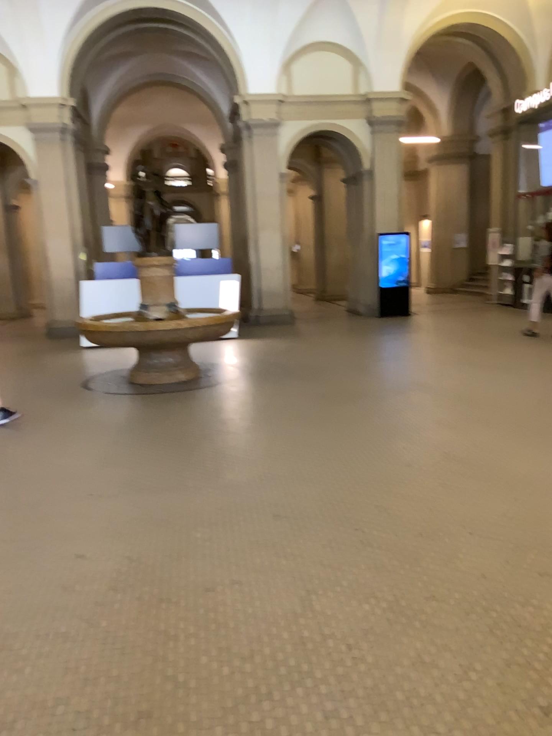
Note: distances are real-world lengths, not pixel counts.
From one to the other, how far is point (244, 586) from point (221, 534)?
55 centimetres

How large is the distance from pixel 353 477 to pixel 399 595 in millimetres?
1390

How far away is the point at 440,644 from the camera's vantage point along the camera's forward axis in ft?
7.35

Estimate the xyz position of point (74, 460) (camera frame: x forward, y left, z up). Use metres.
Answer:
(4.51, 1.49, -0.70)

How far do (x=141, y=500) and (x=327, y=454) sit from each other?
1.38 metres

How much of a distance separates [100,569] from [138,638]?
0.62 metres

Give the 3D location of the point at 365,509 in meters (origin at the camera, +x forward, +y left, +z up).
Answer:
(3.45, -0.50, -0.81)

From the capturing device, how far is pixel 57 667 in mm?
2225

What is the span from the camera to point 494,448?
4289mm

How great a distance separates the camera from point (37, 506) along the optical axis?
3.69m

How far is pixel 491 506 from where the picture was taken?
133 inches

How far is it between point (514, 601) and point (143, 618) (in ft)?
4.96

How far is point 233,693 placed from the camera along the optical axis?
2049mm

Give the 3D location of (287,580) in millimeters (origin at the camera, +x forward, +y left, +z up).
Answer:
(2727, -46, -960)

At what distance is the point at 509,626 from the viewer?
232 cm

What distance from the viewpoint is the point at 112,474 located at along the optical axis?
4.18 m

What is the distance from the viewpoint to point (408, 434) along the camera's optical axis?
186 inches
